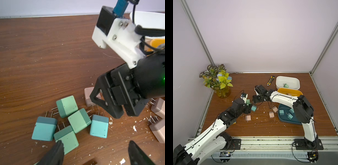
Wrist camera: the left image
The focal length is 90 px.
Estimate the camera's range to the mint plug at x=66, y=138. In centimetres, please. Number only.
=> 20.1
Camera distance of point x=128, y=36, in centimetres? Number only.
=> 12.2
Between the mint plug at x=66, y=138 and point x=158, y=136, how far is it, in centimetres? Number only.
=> 23.1
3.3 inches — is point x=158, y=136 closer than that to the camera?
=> no
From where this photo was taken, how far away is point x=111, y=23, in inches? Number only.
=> 4.9
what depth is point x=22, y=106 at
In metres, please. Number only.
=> 0.258
